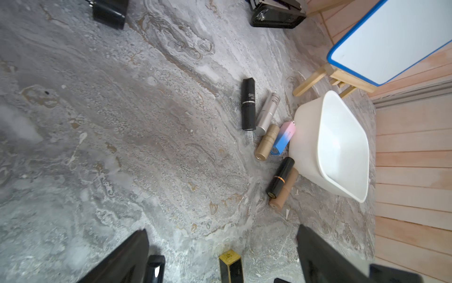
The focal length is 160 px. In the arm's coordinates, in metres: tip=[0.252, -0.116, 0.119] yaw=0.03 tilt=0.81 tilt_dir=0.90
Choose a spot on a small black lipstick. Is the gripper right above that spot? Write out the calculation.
Small black lipstick: pixel (248, 97)
Spot straight below the gripper: (170, 201)
Gap right in the picture ≈ 0.108 m
Gap up in the picture ≈ 0.133 m
Picture right, in the arm's axes = (cos(yaw), sin(yaw)) = (cos(0.03), sin(0.03)) = (1.000, 0.030)
Picture up, in the arm's axes = (-sin(yaw), cos(yaw)) = (-0.030, 1.000)
Move = gap right × picture right + gap up × picture up = 0.108 × (1.000, 0.030) + 0.133 × (-0.030, 1.000) = (0.104, 0.136) m
Goal = tip + move = (0.252, -0.116) + (0.104, 0.136) = (0.356, 0.020) m
Length of the move = √(0.104² + 0.136²) = 0.171 m
Lined up (within 0.02 m)? 0.171 ≥ 0.02, so no
